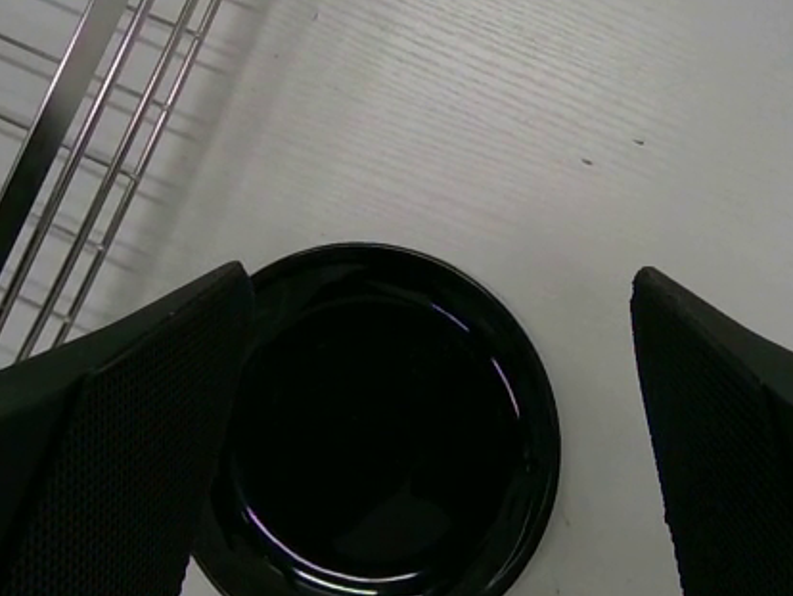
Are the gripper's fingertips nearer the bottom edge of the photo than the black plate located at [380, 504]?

no

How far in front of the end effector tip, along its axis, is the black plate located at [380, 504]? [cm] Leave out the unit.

0.8

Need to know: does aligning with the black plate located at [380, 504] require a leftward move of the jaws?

yes

